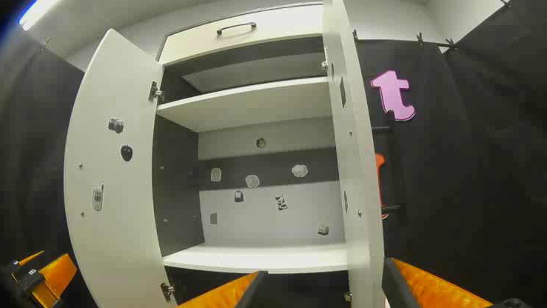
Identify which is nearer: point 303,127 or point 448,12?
point 303,127

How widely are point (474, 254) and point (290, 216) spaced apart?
2.870ft

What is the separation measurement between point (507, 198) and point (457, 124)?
448 mm

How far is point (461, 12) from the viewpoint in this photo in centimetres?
111.8

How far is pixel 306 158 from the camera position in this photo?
79.8 cm

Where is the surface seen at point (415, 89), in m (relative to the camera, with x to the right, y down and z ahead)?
(0.644, -0.354, 0.926)

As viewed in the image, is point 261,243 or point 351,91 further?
point 261,243

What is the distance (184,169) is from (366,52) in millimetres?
1018

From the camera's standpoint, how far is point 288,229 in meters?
0.763

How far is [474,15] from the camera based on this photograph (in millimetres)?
993

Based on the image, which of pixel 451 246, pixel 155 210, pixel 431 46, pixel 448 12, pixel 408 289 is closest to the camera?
pixel 408 289

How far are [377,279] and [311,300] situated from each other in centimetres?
57.4

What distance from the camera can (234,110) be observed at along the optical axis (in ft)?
2.207

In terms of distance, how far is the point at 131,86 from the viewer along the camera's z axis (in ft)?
1.664

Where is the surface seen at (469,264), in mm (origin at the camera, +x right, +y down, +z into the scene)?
(863, 573, 689)

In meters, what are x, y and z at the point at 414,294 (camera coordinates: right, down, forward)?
(0.065, 0.078, 0.082)

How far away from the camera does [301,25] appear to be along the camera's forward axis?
55.6cm

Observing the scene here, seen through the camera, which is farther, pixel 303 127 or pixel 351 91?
pixel 303 127

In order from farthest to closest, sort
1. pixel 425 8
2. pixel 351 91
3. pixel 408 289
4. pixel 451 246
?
1. pixel 425 8
2. pixel 451 246
3. pixel 351 91
4. pixel 408 289

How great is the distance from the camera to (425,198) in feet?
2.707

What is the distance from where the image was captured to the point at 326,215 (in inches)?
29.44

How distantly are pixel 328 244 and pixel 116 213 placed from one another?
60.2 centimetres

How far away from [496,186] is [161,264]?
1271mm
